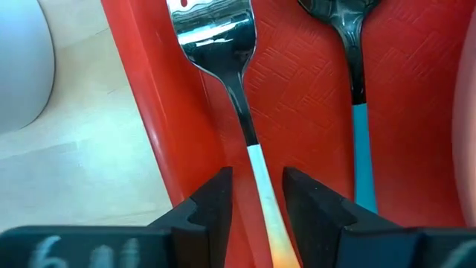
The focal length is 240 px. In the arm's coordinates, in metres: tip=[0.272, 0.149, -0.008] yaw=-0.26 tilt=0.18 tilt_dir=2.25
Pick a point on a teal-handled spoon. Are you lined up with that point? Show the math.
Teal-handled spoon: pixel (351, 45)
Where the gripper would land: (261, 178)
Error right in the picture ≈ 0.033 m
Error up in the picture ≈ 0.056 m
Picture right, in the arm's axes = (cos(yaw), sin(yaw)) = (cos(-0.26), sin(-0.26)) = (0.966, -0.257)
Picture up, in the arm's axes = (-sin(yaw), cos(yaw)) = (0.257, 0.966)
Move = error right * picture right + error up * picture up = 0.033 * (0.966, -0.257) + 0.056 * (0.257, 0.966) = (0.046, 0.046) m
New position = tip + move = (0.272, 0.149) + (0.046, 0.046) = (0.318, 0.195) m
Distance to move = sqrt(0.046^2 + 0.046^2) = 0.065 m
Lined up (within 0.02 m)? 0.065 >= 0.02, so no
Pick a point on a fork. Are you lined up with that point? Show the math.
Fork: pixel (214, 37)
Where the gripper would land: (261, 178)
Error right in the picture ≈ -0.015 m
Error up in the picture ≈ 0.057 m
Picture right, in the arm's axes = (cos(yaw), sin(yaw)) = (cos(-0.26), sin(-0.26)) = (0.966, -0.257)
Picture up, in the arm's axes = (-sin(yaw), cos(yaw)) = (0.257, 0.966)
Move = error right * picture right + error up * picture up = -0.015 * (0.966, -0.257) + 0.057 * (0.257, 0.966) = (0.000, 0.059) m
New position = tip + move = (0.272, 0.149) + (0.000, 0.059) = (0.272, 0.208) m
Distance to move = sqrt(0.000^2 + 0.059^2) = 0.059 m
Lined up (within 0.02 m)? 0.059 >= 0.02, so no
